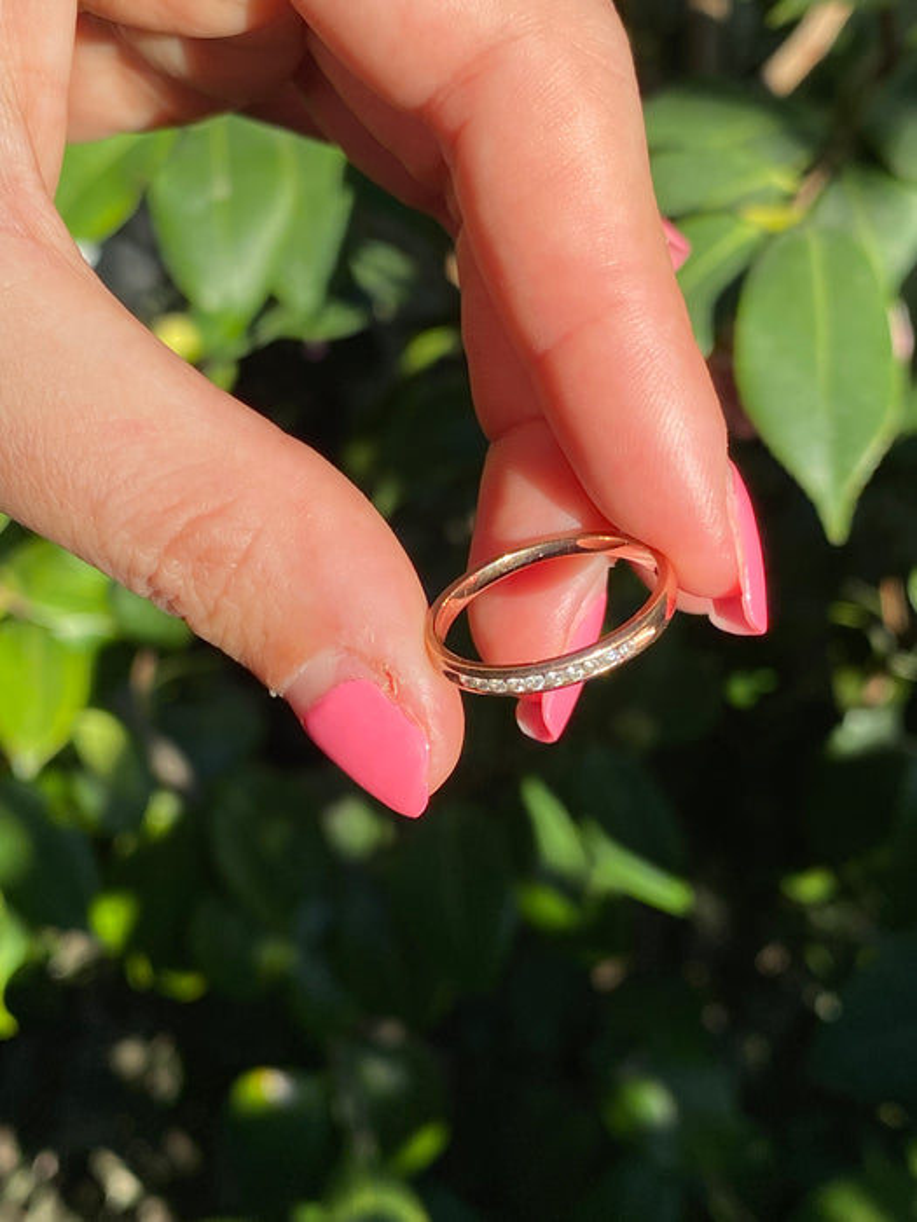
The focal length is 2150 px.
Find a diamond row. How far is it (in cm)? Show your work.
Pixel: (545, 678)
Edges: (463, 686), (629, 652)
Apparent size = √((629 − 463)² + (686 − 652)²) = 169 px
True size ≈ 1.3 cm
Depth = focal length × true size / apparent size = 2150 × 1.3 / 169 = 16.5 cm
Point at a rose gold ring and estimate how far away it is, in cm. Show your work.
Pixel: (565, 662)
Edges: (430, 653), (675, 582)
Apparent size = √((675 − 430)² + (653 − 582)²) = 255 px
True size ≈ 2.0 cm
Depth = focal length × true size / apparent size = 2150 × 2.0 / 255 = 16.9 cm
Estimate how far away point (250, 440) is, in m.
0.160
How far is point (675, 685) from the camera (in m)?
0.227
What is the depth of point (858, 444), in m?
0.170
